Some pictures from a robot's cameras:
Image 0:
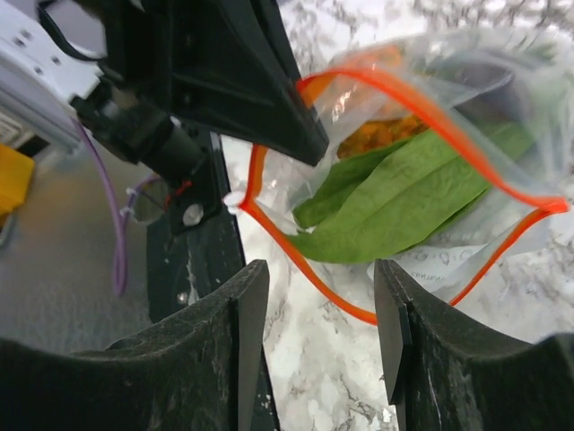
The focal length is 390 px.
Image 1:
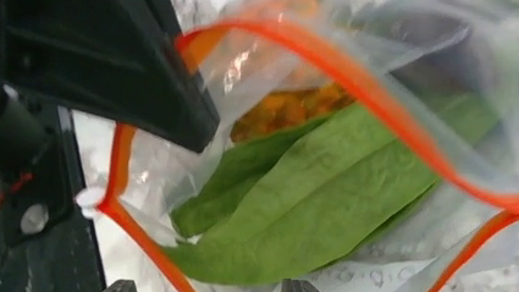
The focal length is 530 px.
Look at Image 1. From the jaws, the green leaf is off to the right as seen in the photo.
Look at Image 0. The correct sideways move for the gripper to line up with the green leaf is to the right.
